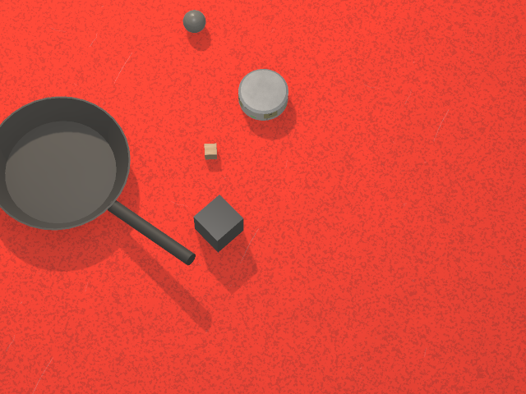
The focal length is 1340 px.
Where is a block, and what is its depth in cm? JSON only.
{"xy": [210, 151], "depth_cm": 224.4}
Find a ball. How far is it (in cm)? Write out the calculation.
Pixel: (194, 21)
Edges: (183, 21), (205, 21)
Size in the image = 205 - 183 = 22 px
Real size ≈ 3.7 cm
Depth = focal length × real size / size in the image = 1340 × 3.7 / 22 = 225.4 cm
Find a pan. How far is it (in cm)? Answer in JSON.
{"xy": [68, 168], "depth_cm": 224.8}
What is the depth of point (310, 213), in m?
2.228
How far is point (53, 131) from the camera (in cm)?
227.2
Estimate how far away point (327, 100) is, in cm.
230.4
